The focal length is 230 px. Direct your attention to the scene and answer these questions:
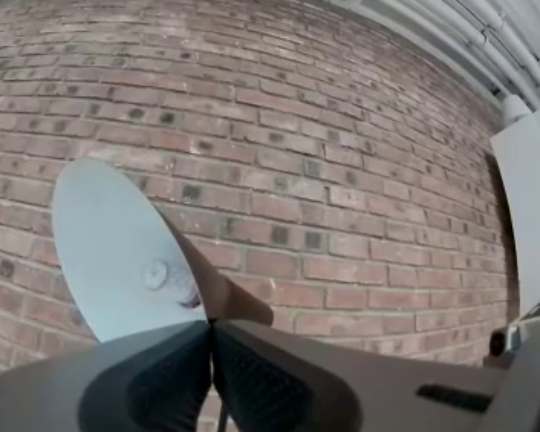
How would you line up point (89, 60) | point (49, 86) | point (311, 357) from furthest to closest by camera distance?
1. point (89, 60)
2. point (49, 86)
3. point (311, 357)

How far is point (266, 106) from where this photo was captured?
22.68 inches

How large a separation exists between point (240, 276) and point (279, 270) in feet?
0.26

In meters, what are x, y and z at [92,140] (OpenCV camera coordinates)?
(-0.379, -0.171, 0.392)

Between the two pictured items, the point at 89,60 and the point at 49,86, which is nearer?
the point at 49,86

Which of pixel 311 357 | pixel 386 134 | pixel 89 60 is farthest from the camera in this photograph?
pixel 386 134

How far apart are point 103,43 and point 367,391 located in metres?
0.85

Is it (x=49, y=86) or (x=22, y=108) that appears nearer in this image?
(x=22, y=108)

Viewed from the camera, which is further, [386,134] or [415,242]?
[386,134]

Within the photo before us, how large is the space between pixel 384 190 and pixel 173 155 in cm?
55.5

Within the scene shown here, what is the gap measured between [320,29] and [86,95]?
2.939 feet

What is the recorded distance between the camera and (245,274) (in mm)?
442

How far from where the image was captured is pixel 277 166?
534 millimetres

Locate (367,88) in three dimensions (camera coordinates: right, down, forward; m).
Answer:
(0.363, -0.442, 0.764)

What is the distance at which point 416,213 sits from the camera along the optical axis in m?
0.67

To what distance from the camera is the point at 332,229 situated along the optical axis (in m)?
0.54

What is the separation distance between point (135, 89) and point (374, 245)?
27.77 inches

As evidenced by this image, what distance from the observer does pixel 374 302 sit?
53.3 cm

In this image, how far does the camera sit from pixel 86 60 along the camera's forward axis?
1.414 feet

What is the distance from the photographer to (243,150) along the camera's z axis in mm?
515

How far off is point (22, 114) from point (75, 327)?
1.768 feet

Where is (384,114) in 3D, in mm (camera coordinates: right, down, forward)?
(401, -337, 748)

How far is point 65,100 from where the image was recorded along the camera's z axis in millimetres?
385
